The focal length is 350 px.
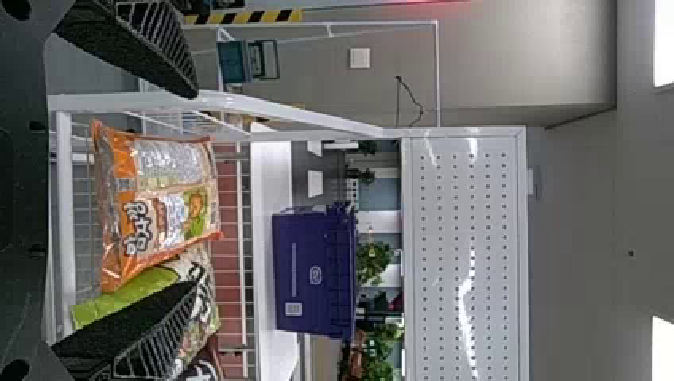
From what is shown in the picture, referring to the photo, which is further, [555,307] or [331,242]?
[555,307]

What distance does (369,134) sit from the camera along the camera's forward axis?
512mm

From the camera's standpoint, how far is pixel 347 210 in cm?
141.1

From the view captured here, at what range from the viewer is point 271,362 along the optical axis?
1.365m

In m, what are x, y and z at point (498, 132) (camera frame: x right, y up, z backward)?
(0.254, 0.089, -0.540)

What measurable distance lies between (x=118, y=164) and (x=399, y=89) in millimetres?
1996

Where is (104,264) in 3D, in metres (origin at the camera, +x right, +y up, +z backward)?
(-0.237, -0.077, -0.347)

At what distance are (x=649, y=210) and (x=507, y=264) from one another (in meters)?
1.846

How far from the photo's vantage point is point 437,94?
2106 mm

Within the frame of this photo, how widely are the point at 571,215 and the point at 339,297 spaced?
2033mm

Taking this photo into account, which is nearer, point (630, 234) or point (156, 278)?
point (156, 278)

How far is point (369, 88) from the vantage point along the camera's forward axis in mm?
2168

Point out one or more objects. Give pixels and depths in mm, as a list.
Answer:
- green snack bag (131, 291): 372 mm

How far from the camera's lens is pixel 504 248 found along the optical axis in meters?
0.547

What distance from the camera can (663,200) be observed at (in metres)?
1.710

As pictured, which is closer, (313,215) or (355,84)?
(313,215)

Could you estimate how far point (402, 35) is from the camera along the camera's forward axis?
2.133m

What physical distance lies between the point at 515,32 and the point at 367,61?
0.901m
